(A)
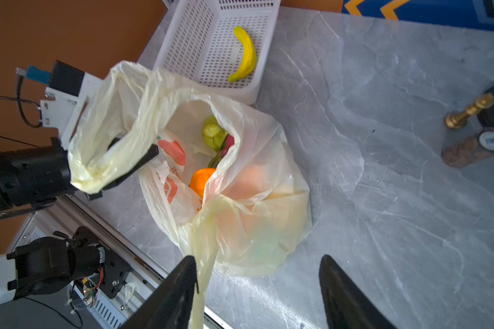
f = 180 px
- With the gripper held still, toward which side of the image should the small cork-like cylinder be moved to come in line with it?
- Left
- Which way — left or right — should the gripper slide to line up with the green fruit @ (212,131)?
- Left
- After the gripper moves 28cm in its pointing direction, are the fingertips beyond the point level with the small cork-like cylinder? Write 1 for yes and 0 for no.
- 1
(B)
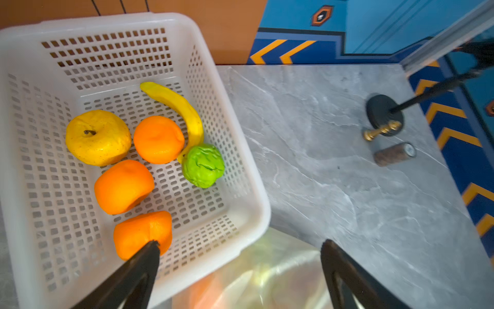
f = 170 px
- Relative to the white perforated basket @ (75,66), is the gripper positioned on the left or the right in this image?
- Right
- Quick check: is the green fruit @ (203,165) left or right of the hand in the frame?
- Left
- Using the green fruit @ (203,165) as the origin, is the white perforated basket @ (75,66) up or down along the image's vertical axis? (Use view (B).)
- Up
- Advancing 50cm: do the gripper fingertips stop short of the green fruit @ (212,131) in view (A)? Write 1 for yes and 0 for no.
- 0
